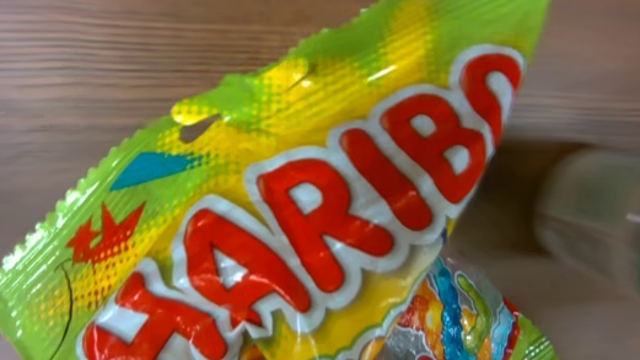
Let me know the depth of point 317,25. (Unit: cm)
18.6
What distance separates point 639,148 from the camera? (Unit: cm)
24.1
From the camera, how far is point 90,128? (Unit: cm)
17.4
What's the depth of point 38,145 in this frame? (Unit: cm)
17.1
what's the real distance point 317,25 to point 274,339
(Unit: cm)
15.2
